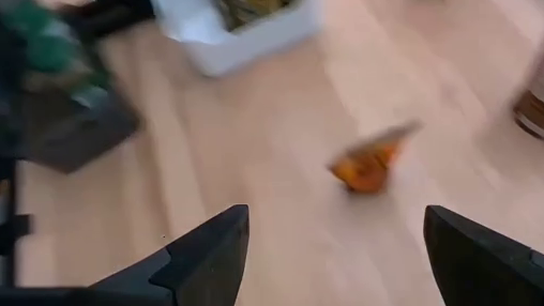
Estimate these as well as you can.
The orange packet at <360, 167> on the left side of the tool? Write 1 for yes and 0 for no.
=> 0
For the TCP to reach the green lid at <50, 52>, what translation is needed in the TCP frame? Roughly is fine.
=> Left 28 cm; up 3 cm; forward 28 cm
Tell me how much farther the gripper must advance to line up with the orange packet at <360, 167>. Roughly is fine.
=> About 20 cm
